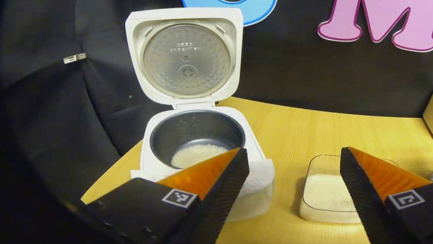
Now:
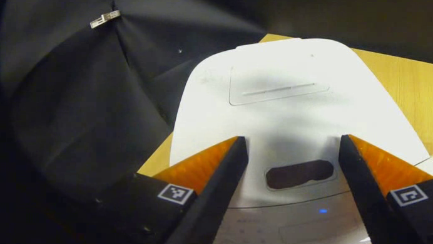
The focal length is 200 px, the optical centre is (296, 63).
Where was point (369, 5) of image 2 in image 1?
[266, 70]
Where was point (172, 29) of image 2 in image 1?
[125, 77]
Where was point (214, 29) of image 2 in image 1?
hidden
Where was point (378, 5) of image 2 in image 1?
[272, 70]
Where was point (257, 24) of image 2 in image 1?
hidden
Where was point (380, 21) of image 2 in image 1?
[276, 81]
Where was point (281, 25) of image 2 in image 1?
hidden
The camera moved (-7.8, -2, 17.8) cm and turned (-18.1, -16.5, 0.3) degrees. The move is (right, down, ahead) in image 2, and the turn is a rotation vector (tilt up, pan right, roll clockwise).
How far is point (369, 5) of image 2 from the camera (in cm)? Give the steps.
In image 1: (266, 70)
Lens distortion: too large to triangulate
Estimated depth: about 40.4 cm
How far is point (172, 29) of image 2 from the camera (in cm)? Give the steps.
In image 1: (125, 77)
Lens distortion: too large to triangulate
Estimated depth: about 55.6 cm
